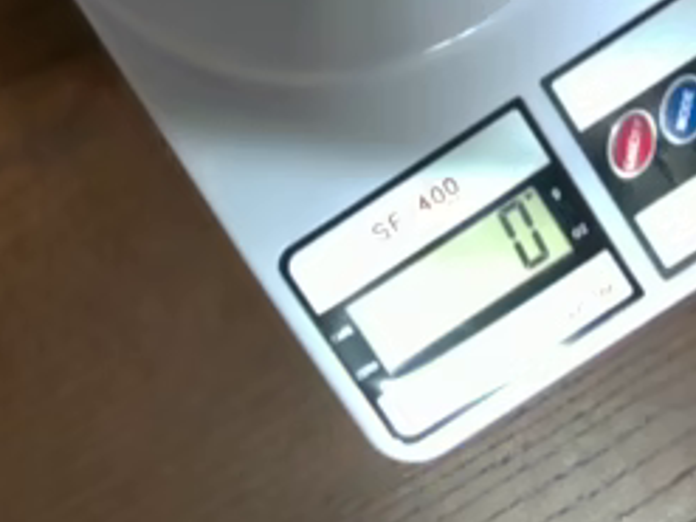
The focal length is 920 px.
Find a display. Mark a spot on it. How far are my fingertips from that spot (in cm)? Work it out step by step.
Where the fingertips would meet: pixel (327, 468), depth ≈ 9.5 cm
Display: pixel (508, 246), depth ≈ 21.2 cm
Ahead = object depth - fingertip depth = 21.2 - 9.5 = 11.7 cm
Right of the fingertips ≈ 4.1 cm
Down from the fingertips ≈ -1.0 cm
Distance = √(ahead² + right² + down²) = √(11.7² + 4.1² + (-1.0)²) = 12.4 cm
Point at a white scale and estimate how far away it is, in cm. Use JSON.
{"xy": [494, 142], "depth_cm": 21.0}
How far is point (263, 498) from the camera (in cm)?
23.2
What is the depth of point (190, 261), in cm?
23.4
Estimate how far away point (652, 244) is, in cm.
21.3
